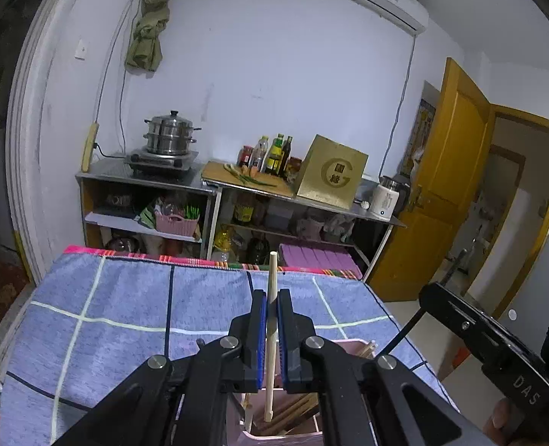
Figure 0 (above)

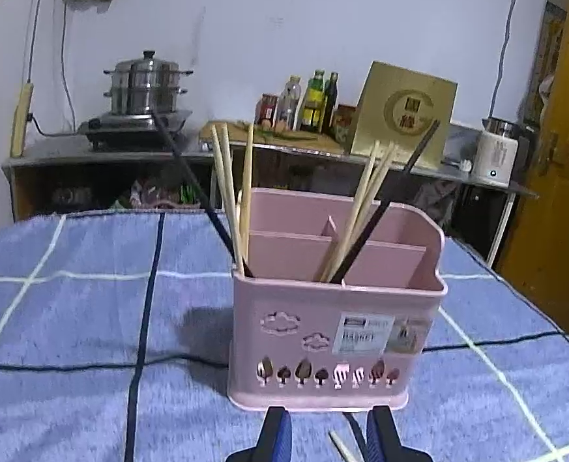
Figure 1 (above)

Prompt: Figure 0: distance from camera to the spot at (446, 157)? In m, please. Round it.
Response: 1.2

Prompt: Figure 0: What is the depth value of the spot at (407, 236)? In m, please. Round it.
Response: 1.4

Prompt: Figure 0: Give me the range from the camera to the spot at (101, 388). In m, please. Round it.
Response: 0.2

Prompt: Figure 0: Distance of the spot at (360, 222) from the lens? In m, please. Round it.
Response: 1.7

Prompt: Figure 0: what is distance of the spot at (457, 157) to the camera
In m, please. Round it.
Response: 1.2

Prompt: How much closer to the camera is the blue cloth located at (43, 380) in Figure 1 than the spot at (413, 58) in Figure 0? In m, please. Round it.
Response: 1.0

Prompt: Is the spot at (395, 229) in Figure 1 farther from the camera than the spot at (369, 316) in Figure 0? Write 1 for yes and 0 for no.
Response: 0

